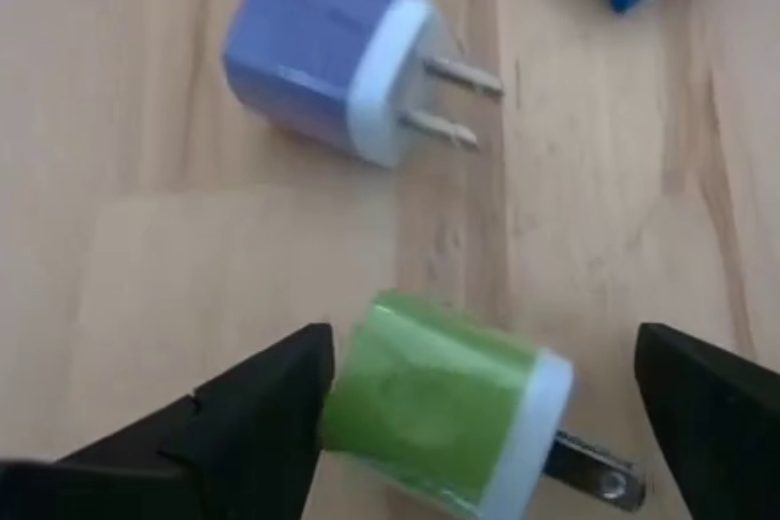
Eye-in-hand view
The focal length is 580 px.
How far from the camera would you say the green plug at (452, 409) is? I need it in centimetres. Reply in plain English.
In this image, the depth of the green plug at (452, 409) is roughly 8.2 centimetres.

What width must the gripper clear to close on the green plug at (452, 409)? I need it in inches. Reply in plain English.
The estimated width of the green plug at (452, 409) is 1.3 inches.

